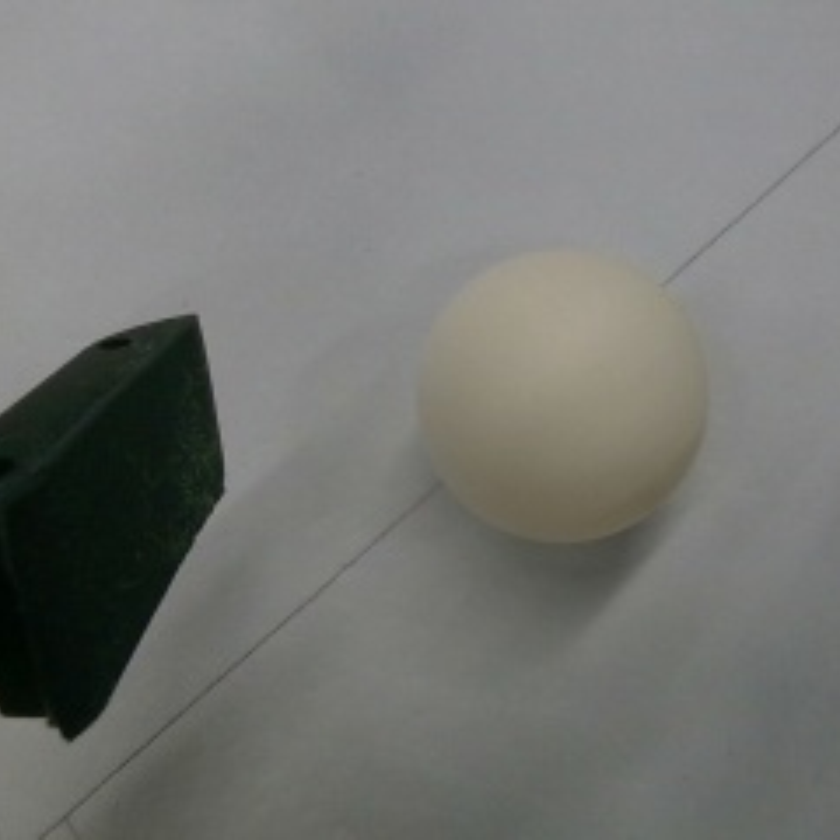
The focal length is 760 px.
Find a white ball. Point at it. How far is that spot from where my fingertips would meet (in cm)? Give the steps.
Where the fingertips would meet: at (533, 387), depth ≈ 10.8 cm
White ball: at (565, 369), depth ≈ 8.9 cm
Forward = object depth - fingertip depth = 8.9 - 10.8 = -1.9 cm
Right of the fingertips ≈ 0.3 cm
Down from the fingertips ≈ -0.1 cm
Straight-line distance = √(forward² + right² + down²) = √((-1.9)² + 0.3² + (-0.1)²) = 1.9 cm
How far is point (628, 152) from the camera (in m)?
0.143
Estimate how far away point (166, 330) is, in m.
0.085
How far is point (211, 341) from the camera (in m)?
0.124
